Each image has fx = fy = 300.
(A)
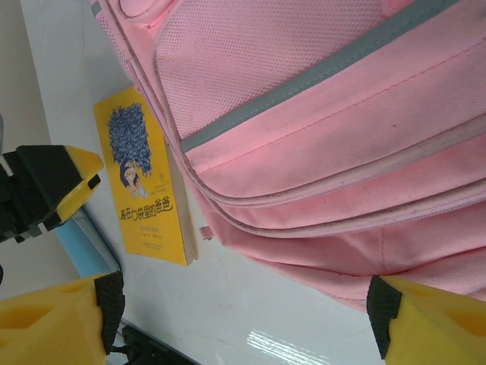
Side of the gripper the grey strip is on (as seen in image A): right
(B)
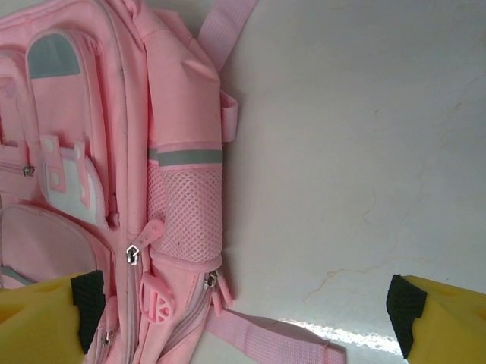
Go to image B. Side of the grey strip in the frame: left.
